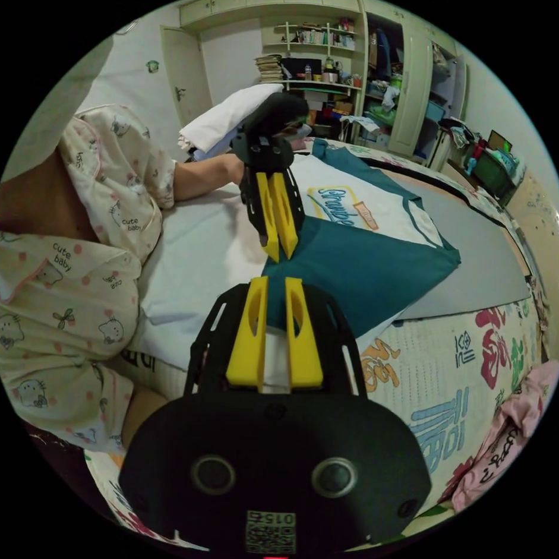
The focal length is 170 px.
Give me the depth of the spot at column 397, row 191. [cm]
It's roughly 62.2 cm from the lens.
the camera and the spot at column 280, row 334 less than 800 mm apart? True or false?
True
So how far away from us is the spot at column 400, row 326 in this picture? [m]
The spot at column 400, row 326 sits about 0.339 m away.
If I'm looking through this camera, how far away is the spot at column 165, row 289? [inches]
I'd say 15.7 in.
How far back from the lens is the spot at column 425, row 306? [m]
About 0.346 m.
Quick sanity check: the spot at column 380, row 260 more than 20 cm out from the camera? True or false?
True
